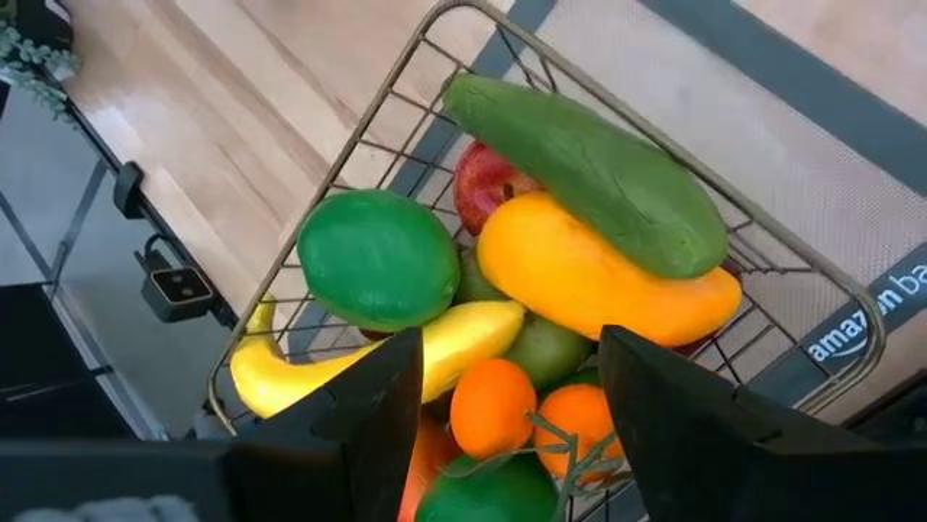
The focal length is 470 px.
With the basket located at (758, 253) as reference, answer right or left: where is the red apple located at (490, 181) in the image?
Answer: left
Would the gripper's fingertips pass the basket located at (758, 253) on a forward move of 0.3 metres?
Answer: yes
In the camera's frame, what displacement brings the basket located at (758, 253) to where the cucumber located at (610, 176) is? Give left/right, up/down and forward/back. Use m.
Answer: left 0.113 metres, up 0.026 metres and back 0.092 metres
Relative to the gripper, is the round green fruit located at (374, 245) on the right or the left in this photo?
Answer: left
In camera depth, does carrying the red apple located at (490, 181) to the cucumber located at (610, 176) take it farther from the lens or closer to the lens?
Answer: closer
